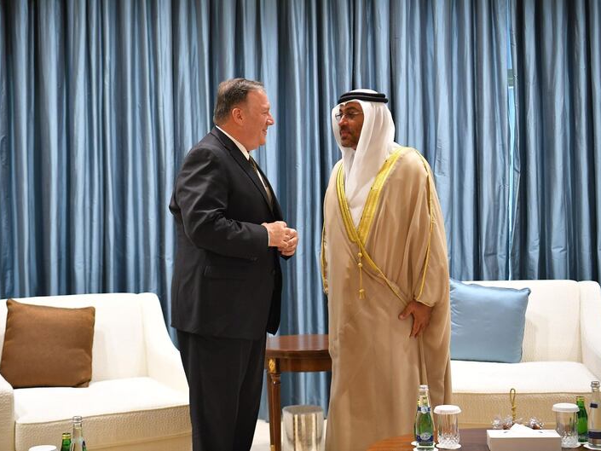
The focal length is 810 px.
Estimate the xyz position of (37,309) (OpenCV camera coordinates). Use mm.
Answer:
(-1224, 389, 3756)

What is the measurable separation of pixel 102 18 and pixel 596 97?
2.78m

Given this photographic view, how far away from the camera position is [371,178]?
3266 mm

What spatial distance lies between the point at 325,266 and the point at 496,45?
6.28 feet

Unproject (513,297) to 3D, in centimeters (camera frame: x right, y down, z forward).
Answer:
(107, 36, 406)

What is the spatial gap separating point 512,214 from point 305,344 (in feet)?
5.36

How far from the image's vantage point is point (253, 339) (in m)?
2.82

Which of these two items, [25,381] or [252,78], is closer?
[25,381]

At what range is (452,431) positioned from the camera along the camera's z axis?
241 centimetres

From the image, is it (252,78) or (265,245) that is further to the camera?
(252,78)

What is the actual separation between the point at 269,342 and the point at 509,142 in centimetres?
188

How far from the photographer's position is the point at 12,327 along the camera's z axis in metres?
3.67

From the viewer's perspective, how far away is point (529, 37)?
15.1 feet

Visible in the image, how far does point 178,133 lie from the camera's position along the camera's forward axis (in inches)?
178

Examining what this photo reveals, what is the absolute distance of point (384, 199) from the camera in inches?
125

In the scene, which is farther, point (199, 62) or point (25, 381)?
point (199, 62)

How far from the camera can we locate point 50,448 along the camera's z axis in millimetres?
2028

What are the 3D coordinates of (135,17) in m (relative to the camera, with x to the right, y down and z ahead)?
(-0.91, -1.15, 4.46)

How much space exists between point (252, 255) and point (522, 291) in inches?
74.8

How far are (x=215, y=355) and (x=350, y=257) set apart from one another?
2.41ft

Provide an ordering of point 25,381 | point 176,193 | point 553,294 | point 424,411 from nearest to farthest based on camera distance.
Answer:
point 424,411, point 176,193, point 25,381, point 553,294

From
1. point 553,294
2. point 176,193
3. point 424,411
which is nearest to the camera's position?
point 424,411

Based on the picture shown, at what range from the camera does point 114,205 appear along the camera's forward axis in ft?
14.5
